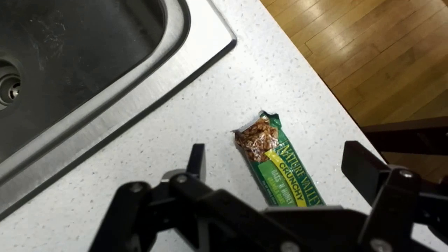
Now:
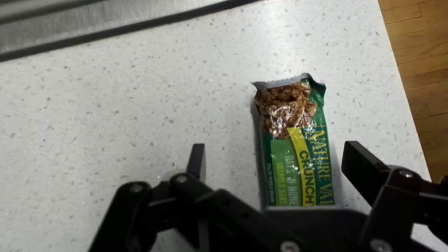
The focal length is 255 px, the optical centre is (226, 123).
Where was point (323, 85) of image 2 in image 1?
[276, 114]
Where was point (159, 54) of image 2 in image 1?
[156, 134]
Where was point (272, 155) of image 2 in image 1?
[263, 174]
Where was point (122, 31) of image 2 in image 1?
[122, 129]
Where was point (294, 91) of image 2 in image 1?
[259, 125]
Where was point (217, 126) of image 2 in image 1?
[218, 167]
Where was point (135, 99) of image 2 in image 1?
[154, 173]
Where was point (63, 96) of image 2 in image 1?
[101, 193]
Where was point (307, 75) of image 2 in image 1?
[262, 111]
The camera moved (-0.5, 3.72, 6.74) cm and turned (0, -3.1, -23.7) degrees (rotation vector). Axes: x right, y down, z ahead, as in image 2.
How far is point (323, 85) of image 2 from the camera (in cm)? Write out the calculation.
Same point in image 1: (276, 114)
Lens distortion: small
Without the rotation = (276, 114) rotated by (0, 3.1, 23.7) degrees = (289, 138)
Disparity in y = 138 − 85 = 53 px
Pixels from centre = 138 − 123 = 15 px
Depth = (focal length × move down − pixels from centre × move ahead) ÷ disparity = (255 × 3.72 − 15 × 6.74) ÷ 53 = (948.6 − 101.1) ÷ 53 = 847.5 ÷ 53 = 16.0 cm
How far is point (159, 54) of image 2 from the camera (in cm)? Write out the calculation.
Same point in image 1: (156, 134)
Lens distortion: small
Without the rotation = (156, 134) rotated by (0, 3.1, 23.7) degrees = (172, 108)
Disparity in y = 108 − 54 = 54 px
Pixels from centre = 108 − 123 = -15 px
Depth = (focal length × move down − pixels from centre × move ahead) ÷ disparity = (255 × 3.72 − (-15) × 6.74) ÷ 54 = (948.6 − (-101.1)) ÷ 54 = 1049.7 ÷ 54 = 19.4 cm
